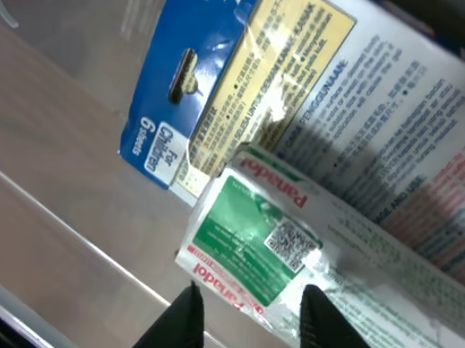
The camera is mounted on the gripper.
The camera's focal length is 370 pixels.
The gripper tips — how far from the green Panadol packet at [249, 244] in cm? Just the number. Answer: 2.3
What's the fingertip-to-target distance if the target is the large printed white box at [458, 205] in cm? Just the number. Answer: 6.9
